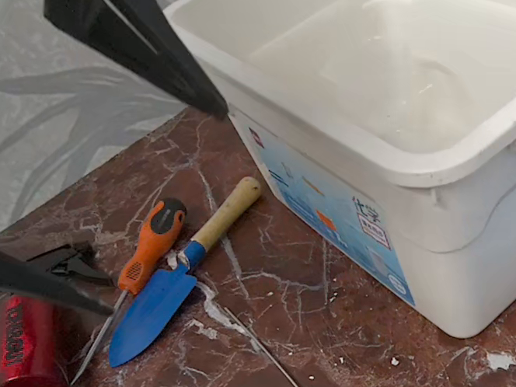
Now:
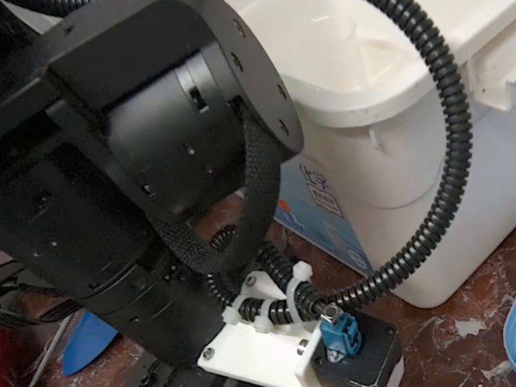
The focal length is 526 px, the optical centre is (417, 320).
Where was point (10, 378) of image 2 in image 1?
[60, 364]
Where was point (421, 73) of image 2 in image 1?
[485, 143]
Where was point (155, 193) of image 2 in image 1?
moved
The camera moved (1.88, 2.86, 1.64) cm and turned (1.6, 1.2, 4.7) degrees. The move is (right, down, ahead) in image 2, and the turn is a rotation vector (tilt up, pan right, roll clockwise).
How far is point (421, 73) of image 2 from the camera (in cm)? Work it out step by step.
In image 1: (485, 143)
Lens distortion: small, but non-square pixels can throw off triangulation
Estimated depth ≈ 23.3 cm
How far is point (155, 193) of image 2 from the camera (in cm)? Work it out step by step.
In image 1: it moved, so can't triangulate
Estimated depth ≈ 19.7 cm
